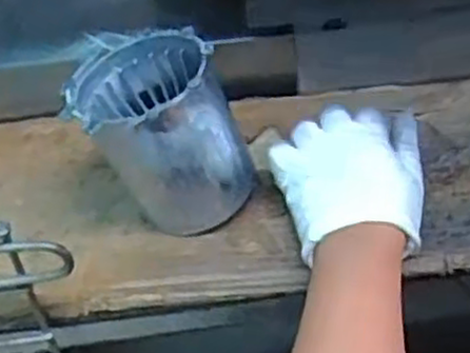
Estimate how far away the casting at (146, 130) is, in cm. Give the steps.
Edges: (167, 28), (169, 234)
True span: about 14.5 cm
Span in the image = sqrt((169 - 167)^2 + (234 - 28)^2) = 206 px
Focal length: about 780 px
Depth = focal length * true span / span in the image = 780 * 14.5 / 206 = 54.9 cm
